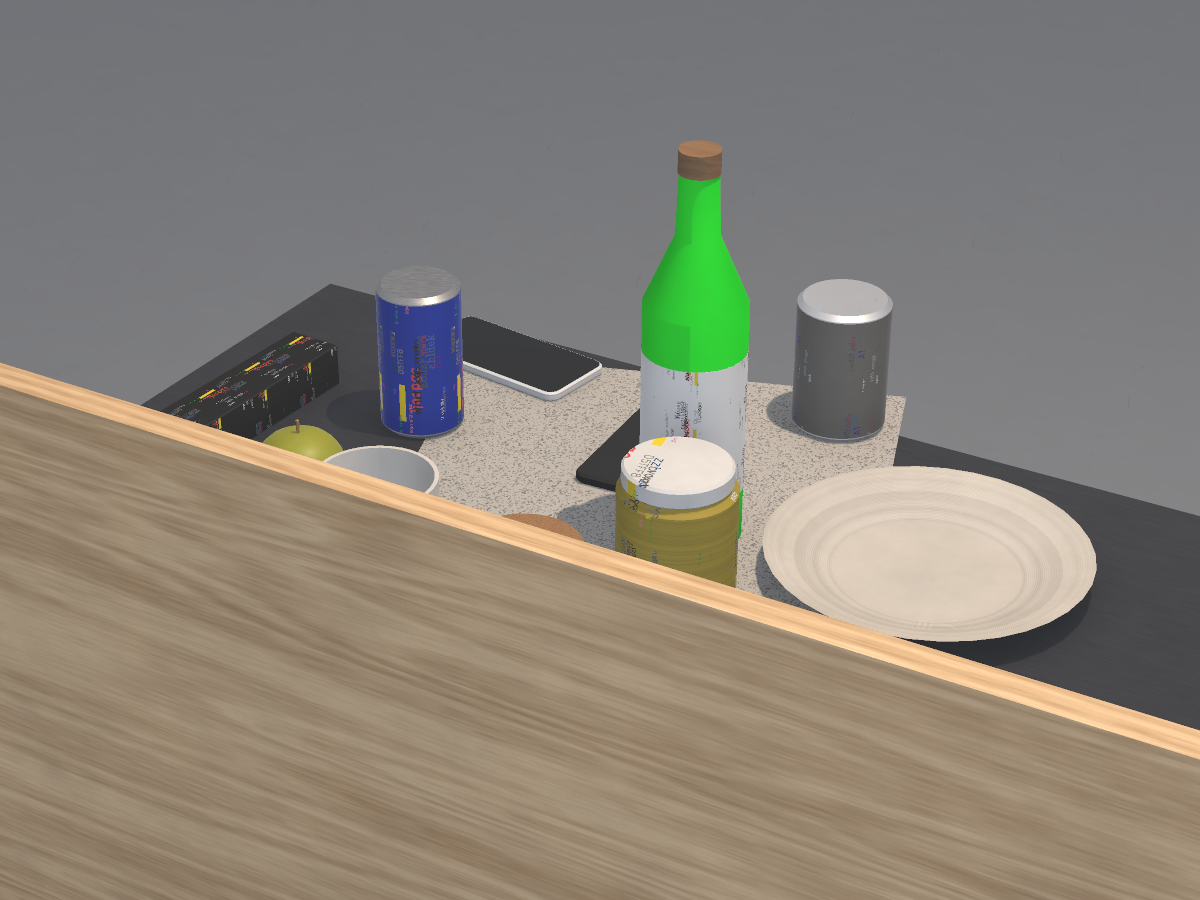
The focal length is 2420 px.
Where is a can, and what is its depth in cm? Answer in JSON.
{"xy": [841, 359], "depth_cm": 186.2}
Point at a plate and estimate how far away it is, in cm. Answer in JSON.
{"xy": [929, 553], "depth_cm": 175.1}
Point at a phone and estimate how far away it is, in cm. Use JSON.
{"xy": [523, 361], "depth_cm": 200.1}
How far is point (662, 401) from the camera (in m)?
1.70
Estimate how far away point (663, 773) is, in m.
1.18
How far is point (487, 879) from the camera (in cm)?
127.5
